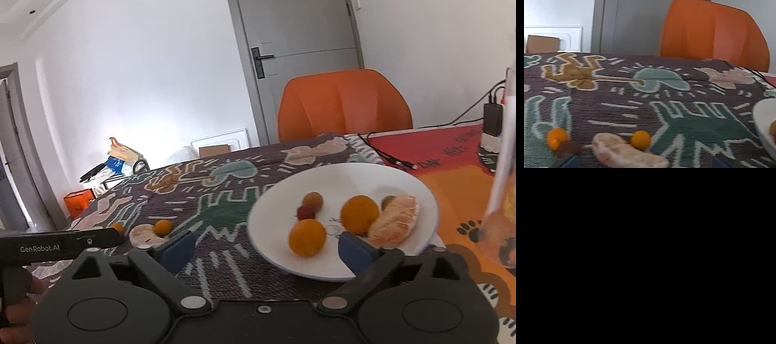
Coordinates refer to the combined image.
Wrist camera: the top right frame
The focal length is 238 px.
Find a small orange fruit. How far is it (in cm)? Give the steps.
Position in the image: (640, 139)
Edges: (632, 135), (650, 144)
Apparent size = √((650 - 632)² + (144 - 135)²) = 20 px
True size ≈ 2.4 cm
Distance from the camera = focal length × true size / apparent size = 238 × 2.4 / 20 = 28.6 cm
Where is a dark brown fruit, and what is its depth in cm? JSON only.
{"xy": [567, 147], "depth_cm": 23.9}
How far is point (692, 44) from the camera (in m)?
0.83
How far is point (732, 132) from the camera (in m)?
0.33
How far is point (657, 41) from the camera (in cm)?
181.4
